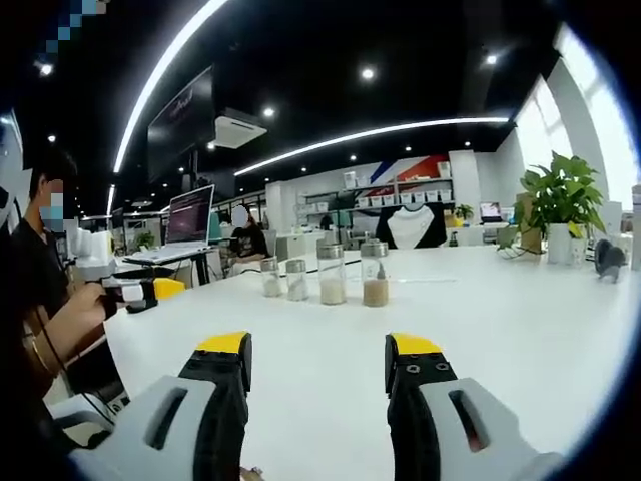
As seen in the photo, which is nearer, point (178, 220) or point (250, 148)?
point (178, 220)

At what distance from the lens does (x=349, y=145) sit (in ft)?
15.770

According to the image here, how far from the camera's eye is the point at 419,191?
15.014 feet

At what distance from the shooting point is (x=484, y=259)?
24.36 inches

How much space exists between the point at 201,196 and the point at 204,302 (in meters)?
0.484

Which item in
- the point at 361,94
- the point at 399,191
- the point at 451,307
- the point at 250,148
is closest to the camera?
the point at 451,307

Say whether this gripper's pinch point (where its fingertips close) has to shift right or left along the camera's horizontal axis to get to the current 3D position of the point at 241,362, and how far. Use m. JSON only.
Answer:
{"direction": "left", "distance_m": 0.046}

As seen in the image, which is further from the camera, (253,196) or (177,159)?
(253,196)

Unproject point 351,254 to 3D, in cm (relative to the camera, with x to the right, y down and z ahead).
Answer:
(17.2, 7.1, 108.8)

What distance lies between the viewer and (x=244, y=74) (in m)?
1.944

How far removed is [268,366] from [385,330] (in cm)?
17.9

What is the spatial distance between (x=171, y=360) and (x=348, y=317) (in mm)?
301

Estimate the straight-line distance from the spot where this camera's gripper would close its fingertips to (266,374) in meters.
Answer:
0.148

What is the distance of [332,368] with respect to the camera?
21.7cm

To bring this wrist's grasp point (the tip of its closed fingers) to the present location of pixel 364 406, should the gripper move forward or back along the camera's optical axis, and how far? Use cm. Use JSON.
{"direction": "forward", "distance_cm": 2.0}

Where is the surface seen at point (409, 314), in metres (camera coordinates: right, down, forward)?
(0.162, 0.131, 0.334)

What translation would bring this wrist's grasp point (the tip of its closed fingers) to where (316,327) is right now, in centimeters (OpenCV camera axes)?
(-1.3, 8.8, 20.2)

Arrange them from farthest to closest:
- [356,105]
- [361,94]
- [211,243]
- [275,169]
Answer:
[275,169]
[356,105]
[361,94]
[211,243]

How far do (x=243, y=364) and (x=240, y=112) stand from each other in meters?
3.363

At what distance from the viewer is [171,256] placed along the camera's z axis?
22.30 inches

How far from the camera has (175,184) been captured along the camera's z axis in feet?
15.065

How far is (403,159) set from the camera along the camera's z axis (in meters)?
4.870

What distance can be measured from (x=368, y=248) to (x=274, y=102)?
3279 mm

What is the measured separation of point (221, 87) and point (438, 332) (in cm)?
320.3

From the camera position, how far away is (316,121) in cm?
349.9

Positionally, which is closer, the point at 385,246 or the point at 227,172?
the point at 385,246

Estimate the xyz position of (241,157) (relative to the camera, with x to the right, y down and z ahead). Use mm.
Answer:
(-1876, -2040, 4711)
